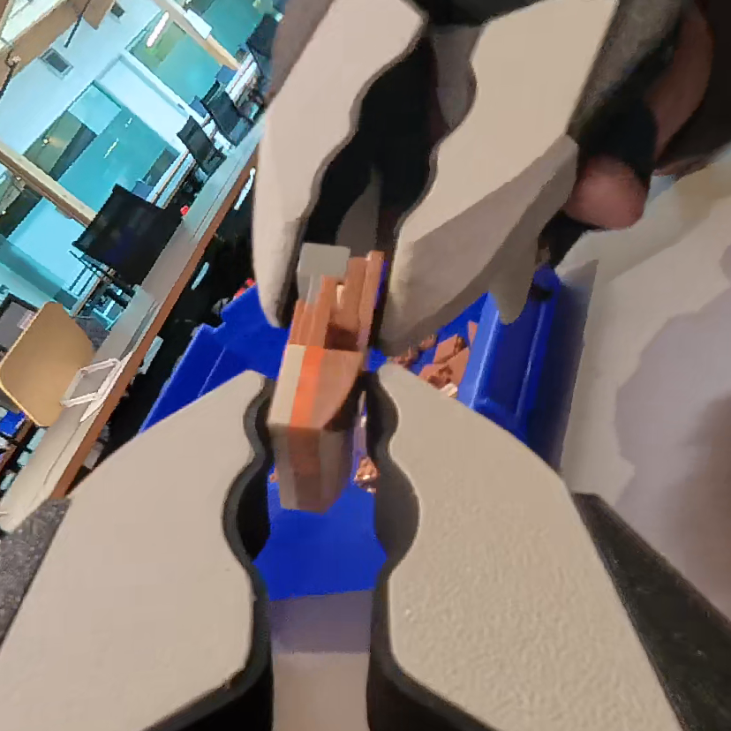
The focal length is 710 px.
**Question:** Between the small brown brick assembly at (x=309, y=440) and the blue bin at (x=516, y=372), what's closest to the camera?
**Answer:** Looks like the small brown brick assembly.

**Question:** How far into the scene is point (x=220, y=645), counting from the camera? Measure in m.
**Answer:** The depth is 0.07 m.

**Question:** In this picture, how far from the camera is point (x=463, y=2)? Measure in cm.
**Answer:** It's about 19 cm away.

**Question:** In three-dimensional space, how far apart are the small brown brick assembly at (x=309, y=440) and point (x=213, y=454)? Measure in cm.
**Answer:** 2 cm or so.

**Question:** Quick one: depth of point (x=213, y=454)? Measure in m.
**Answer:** Roughly 0.10 m from the viewpoint.

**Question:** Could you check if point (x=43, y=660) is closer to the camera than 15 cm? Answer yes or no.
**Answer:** yes

